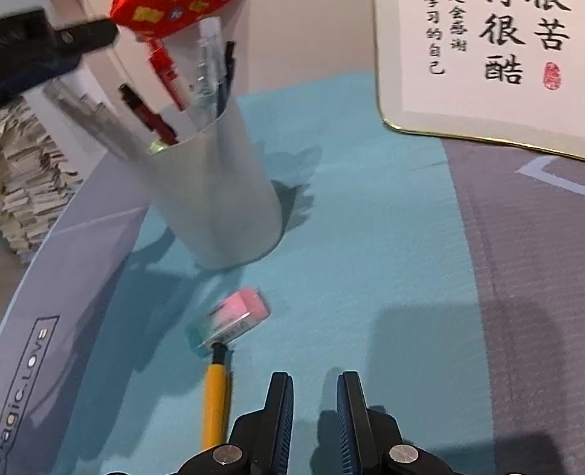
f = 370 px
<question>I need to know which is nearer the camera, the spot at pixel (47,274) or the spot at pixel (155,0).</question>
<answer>The spot at pixel (47,274)</answer>
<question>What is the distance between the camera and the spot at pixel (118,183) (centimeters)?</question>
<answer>Around 38.9 cm</answer>
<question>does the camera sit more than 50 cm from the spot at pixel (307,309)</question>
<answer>No</answer>
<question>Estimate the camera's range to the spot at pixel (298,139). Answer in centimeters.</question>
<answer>Around 32.1 cm</answer>
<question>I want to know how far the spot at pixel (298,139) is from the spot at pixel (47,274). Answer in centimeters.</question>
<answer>Around 28.0 cm</answer>
